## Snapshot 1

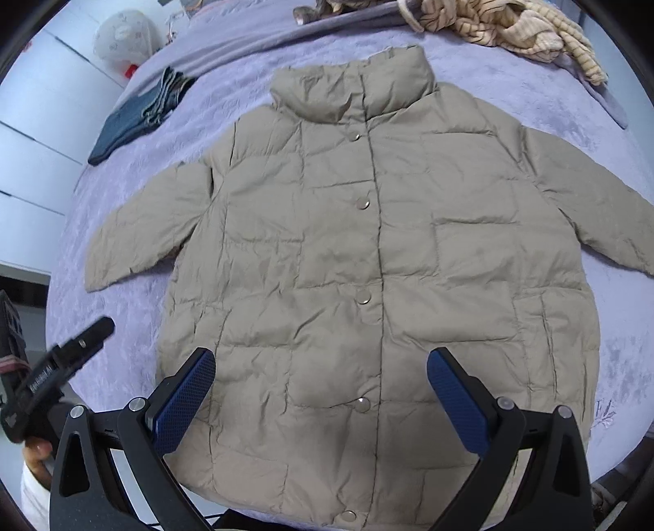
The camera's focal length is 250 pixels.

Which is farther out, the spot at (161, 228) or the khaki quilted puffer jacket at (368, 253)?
the spot at (161, 228)
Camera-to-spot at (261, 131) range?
30.0 centimetres
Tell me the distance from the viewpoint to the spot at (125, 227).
35.2 centimetres
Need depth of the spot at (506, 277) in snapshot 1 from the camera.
19.6 centimetres
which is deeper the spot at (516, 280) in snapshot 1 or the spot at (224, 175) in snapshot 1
the spot at (224, 175) in snapshot 1
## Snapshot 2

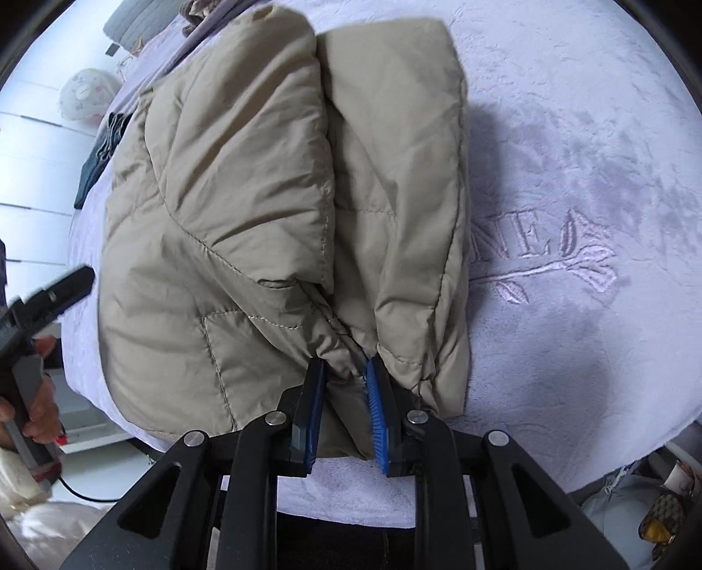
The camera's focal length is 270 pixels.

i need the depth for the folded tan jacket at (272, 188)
10.5 centimetres
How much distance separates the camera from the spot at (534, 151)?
11.9 centimetres
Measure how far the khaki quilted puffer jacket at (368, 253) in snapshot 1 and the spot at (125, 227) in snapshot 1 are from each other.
42.3 centimetres
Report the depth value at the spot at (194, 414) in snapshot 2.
13.1 centimetres
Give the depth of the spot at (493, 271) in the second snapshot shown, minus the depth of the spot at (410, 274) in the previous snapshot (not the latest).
-10.2 centimetres
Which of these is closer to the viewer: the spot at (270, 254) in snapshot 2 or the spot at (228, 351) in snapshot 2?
the spot at (270, 254) in snapshot 2
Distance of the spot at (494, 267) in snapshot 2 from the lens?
12.9 centimetres
